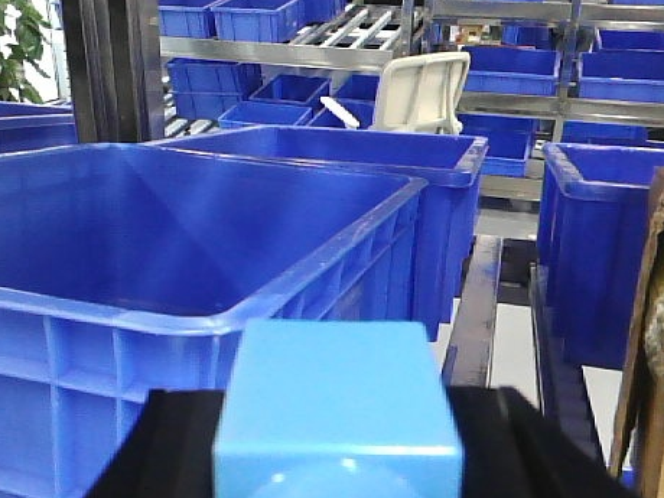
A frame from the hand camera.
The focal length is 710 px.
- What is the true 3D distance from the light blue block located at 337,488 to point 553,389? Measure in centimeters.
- Best guess: 56.6 centimeters.
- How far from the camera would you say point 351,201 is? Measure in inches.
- Looks like 24.7 inches.
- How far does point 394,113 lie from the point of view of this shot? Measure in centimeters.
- Approximately 221.7 centimeters.
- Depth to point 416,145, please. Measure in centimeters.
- Approximately 103.8 centimeters.
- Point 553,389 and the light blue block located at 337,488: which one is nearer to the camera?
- The light blue block located at 337,488, by the look of it.
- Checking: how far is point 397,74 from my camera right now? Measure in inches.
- It's roughly 85.3 inches from the lens.
